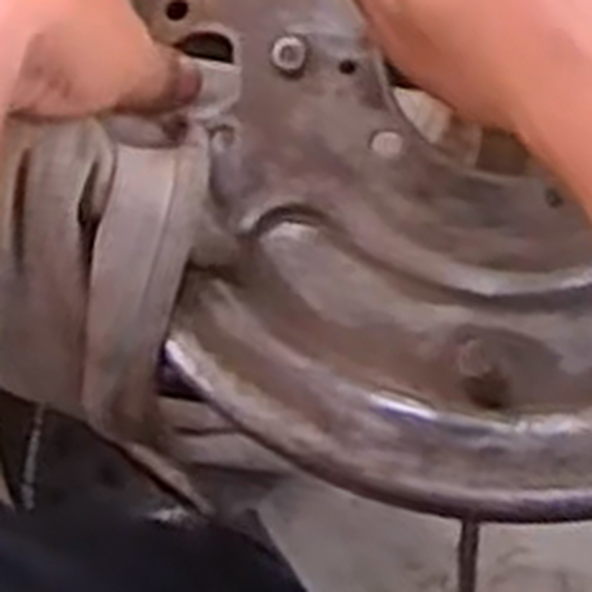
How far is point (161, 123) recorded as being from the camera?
0.49m

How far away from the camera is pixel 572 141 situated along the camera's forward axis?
1.292 feet

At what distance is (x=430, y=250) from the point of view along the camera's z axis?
0.48 meters

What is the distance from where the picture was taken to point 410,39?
437 millimetres

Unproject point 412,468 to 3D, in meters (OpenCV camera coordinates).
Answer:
(0.035, 0.051, 0.449)

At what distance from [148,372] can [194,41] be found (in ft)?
0.37

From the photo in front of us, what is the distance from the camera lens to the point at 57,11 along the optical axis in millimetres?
405

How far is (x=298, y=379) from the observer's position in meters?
0.46

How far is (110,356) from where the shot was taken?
18.85 inches

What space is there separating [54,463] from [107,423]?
29.9 centimetres

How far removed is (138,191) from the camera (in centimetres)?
45.9

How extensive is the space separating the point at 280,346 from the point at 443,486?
0.07m

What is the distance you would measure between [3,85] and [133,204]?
0.08 metres

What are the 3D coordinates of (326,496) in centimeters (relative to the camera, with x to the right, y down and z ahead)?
(1.8, 11.1, 84.3)

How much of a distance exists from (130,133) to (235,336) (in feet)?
0.25

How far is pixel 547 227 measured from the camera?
46.8 cm

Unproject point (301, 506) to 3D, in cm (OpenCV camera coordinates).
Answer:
(0.4, 11.6, 84.1)
